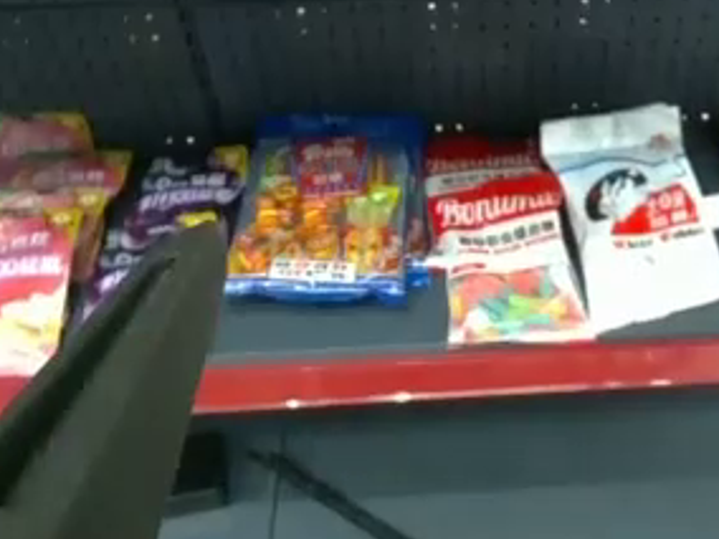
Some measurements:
- Let me know the depth of the snack-bag shelf at 515,385. Write 'null' for anything that's not in the picture.
- The depth is 694 millimetres.
- From this vantage point, how far off is the spot at pixel 629,464?
- Estimated at 1032 millimetres.
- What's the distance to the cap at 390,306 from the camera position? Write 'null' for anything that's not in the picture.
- null
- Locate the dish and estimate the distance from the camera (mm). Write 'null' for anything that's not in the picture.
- null
